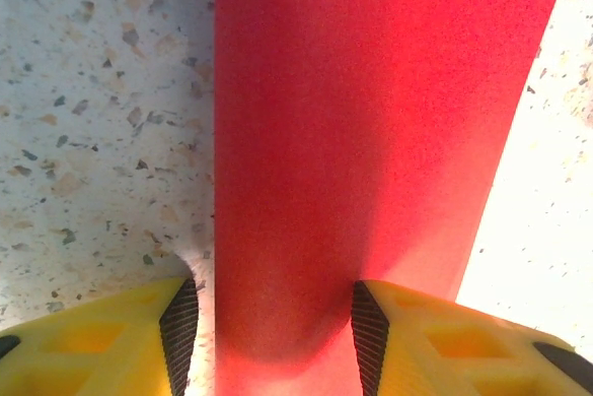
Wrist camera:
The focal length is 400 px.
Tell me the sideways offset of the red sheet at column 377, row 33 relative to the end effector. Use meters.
right 0.019 m
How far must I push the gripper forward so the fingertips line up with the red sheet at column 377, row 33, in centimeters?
1.0 cm
